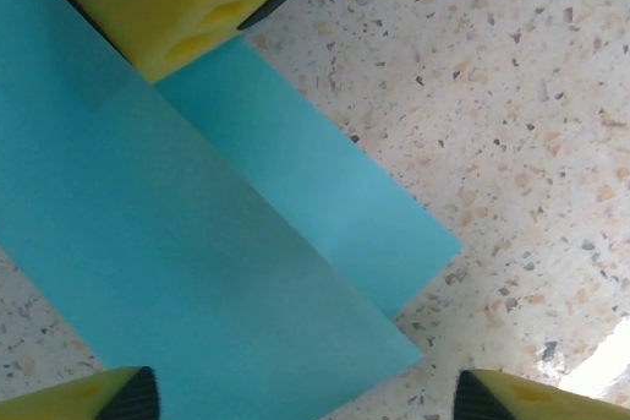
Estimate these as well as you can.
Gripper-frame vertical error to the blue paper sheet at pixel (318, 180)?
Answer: up: 0.9 in
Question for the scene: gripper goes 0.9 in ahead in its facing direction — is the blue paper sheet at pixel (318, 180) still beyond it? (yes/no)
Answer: yes
